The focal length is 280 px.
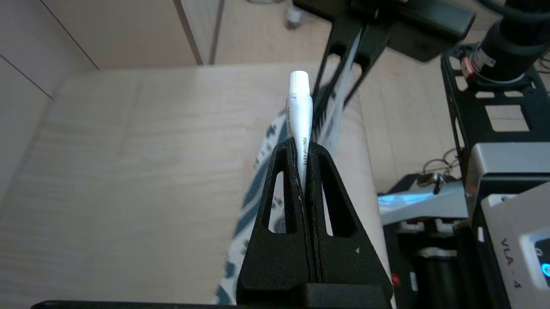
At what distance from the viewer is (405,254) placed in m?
0.75

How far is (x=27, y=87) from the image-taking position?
0.29 metres

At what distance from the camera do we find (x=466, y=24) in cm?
18.3

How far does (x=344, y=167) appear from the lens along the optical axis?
0.27m

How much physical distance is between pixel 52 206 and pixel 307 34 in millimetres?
1389

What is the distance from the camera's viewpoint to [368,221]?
0.25 meters

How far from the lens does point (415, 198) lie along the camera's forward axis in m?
0.77

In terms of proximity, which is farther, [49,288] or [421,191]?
[421,191]

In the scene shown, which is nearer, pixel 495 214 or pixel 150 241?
pixel 150 241

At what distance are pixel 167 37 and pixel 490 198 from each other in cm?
47.9

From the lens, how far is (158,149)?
0.947 ft

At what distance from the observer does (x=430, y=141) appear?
42.32 inches

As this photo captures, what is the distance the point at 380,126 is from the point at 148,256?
3.389 ft

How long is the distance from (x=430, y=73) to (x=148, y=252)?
134.9cm

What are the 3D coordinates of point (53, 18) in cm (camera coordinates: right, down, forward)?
(-21.8, -13.8, 28.1)

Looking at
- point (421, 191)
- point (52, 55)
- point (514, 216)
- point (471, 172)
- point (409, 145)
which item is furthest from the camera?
point (409, 145)

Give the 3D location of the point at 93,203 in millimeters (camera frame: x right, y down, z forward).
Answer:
(-168, 44, 265)

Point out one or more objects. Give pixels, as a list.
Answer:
- small tube marked TOOTHPASTE (299, 111)
